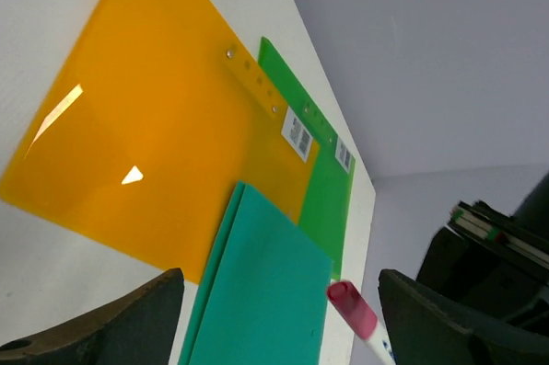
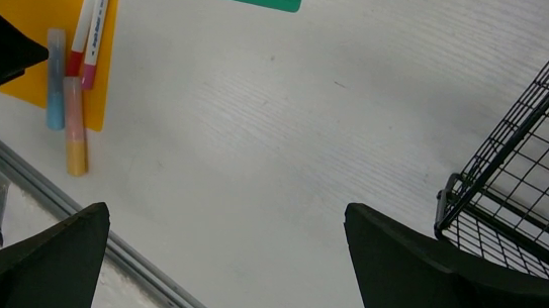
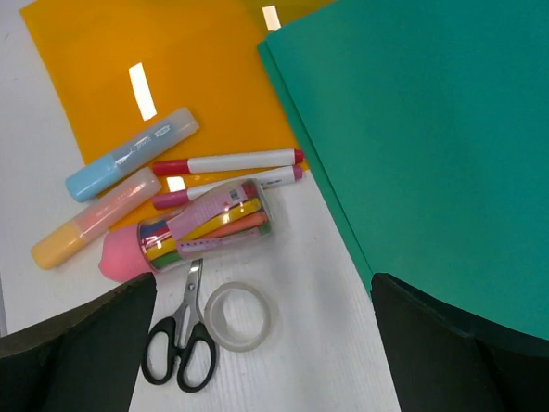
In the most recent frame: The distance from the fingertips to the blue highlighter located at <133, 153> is 19.4cm.
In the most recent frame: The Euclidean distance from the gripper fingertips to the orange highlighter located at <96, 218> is 19.6cm.
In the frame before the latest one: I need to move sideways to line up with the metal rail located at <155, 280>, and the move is 8.4cm left.
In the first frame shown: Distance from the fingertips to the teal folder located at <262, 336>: 26.8cm.
